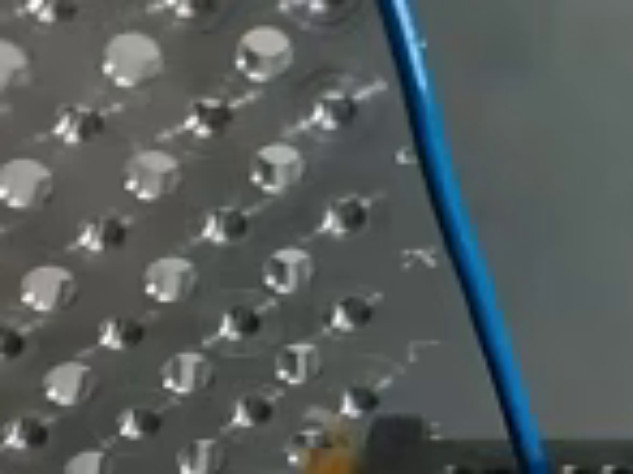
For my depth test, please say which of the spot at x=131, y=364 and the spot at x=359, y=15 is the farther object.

The spot at x=131, y=364.

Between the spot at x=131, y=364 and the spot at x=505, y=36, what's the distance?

0.089 m.

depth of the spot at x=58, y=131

0.219 m.

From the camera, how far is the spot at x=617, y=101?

0.216 m.

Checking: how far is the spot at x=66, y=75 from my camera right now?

0.214 m.

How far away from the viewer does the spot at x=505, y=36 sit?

0.211 m.

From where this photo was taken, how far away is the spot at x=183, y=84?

0.215 m.

